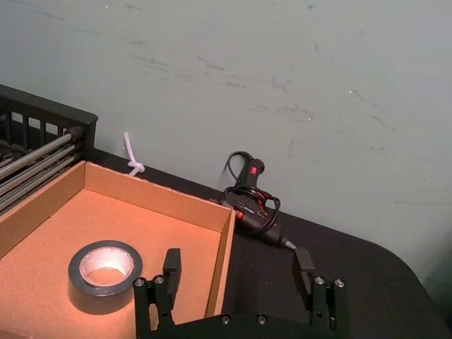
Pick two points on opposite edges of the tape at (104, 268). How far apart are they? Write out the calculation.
Physical size: about 6.2 cm
Edges: (105, 241), (105, 313)
Size in pixels = 313 - 241 = 72 px
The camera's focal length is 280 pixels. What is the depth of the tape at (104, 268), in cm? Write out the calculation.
Depth = focal length * physical size / size in pixels = 280 * 6.2 / 72 = 24.1 cm
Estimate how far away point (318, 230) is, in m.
0.43
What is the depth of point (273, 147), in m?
0.41
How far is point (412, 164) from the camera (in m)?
0.40
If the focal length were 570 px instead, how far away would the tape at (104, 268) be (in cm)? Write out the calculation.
Depth = focal length * physical size / size in pixels = 570 * 6.2 / 72 = 49.1 cm
